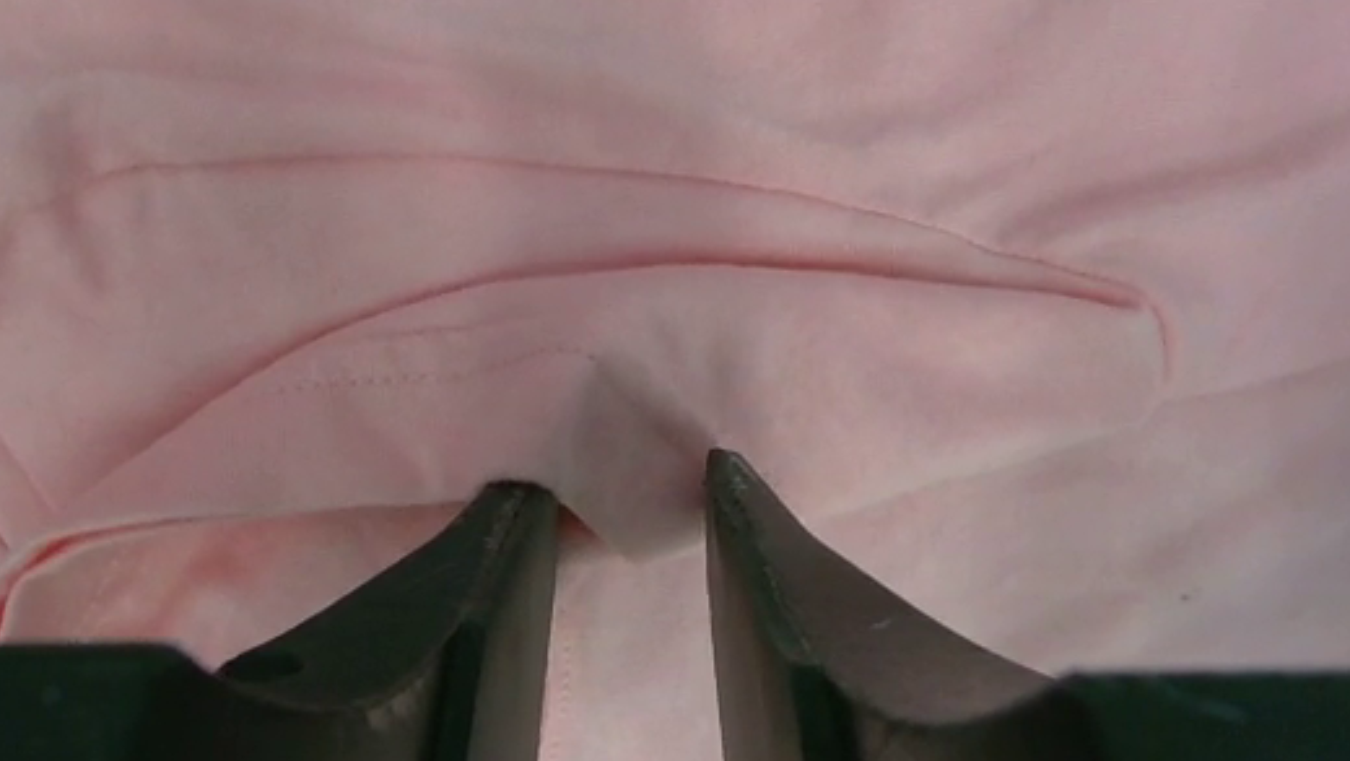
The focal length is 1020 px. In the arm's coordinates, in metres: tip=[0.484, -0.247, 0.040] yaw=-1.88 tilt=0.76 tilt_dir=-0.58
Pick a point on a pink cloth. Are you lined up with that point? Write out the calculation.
Pink cloth: pixel (281, 170)
Going straight down, the gripper lands at: (620, 470)
Error right in the picture ≈ -0.047 m
Error up in the picture ≈ 0.045 m
Picture right, in the arm's axes = (cos(yaw), sin(yaw)) = (cos(-1.88), sin(-1.88)) = (-0.304, -0.953)
Picture up, in the arm's axes = (-sin(yaw), cos(yaw)) = (0.953, -0.304)
Move = error right * picture right + error up * picture up = -0.047 * (-0.304, -0.953) + 0.045 * (0.953, -0.304) = (0.057, 0.031) m
New position = tip + move = (0.484, -0.247) + (0.057, 0.031) = (0.541, -0.216) m
Distance to move = sqrt(0.057^2 + 0.031^2) = 0.065 m
Lined up (within 0.02 m)? 0.065 >= 0.02, so no
